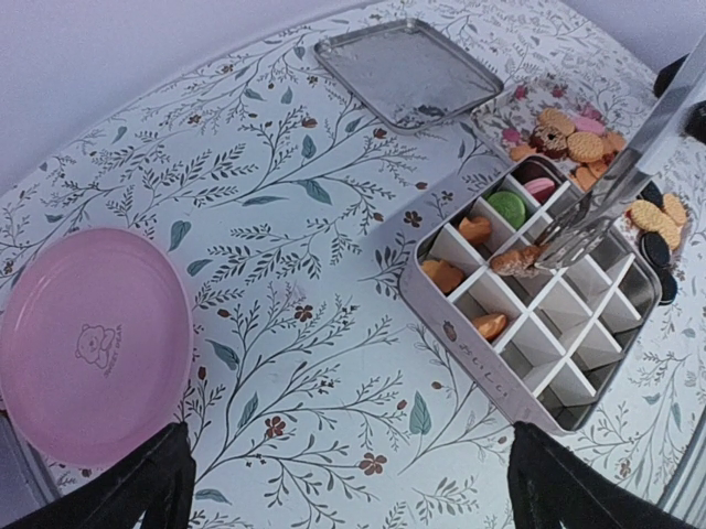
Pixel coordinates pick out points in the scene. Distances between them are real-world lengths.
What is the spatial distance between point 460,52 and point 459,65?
0.030 meters

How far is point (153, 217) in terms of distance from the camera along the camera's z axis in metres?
0.315

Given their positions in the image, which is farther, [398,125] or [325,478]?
[398,125]

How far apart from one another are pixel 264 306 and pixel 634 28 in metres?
0.913

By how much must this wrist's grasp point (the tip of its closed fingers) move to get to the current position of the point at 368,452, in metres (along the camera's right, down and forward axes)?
(0.014, 0.088, 0.154)

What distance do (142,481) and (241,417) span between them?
0.659 ft

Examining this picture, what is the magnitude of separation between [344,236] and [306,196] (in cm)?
5.3

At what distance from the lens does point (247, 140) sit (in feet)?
1.174

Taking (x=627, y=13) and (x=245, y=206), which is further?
(x=627, y=13)

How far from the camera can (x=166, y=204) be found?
0.321 metres

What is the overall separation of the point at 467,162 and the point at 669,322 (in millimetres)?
291

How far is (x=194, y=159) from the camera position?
0.344 metres

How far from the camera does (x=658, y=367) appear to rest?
28.4 cm

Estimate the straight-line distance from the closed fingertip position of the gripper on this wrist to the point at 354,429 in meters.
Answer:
0.176

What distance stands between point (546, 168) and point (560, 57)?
348mm

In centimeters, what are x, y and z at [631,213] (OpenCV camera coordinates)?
(32.4, -5.3, 34.7)

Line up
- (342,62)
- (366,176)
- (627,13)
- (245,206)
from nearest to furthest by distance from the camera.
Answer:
1. (245,206)
2. (366,176)
3. (342,62)
4. (627,13)

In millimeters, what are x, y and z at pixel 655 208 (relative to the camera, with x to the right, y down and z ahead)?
(369, -61, 347)

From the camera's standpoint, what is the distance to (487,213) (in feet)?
0.928

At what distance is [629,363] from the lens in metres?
0.285

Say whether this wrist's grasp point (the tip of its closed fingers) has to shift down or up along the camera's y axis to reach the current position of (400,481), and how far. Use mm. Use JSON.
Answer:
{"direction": "down", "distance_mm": 109}

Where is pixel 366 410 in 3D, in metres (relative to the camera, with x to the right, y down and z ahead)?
(0.013, 0.111, 0.261)

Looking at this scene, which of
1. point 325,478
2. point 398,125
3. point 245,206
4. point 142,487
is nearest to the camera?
point 142,487

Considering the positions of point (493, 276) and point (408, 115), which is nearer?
point (493, 276)

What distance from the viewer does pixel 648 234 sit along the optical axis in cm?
33.2

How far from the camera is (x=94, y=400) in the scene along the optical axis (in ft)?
0.784

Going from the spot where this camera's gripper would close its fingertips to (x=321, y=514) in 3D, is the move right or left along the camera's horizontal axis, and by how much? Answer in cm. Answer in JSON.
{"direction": "left", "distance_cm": 2.0}
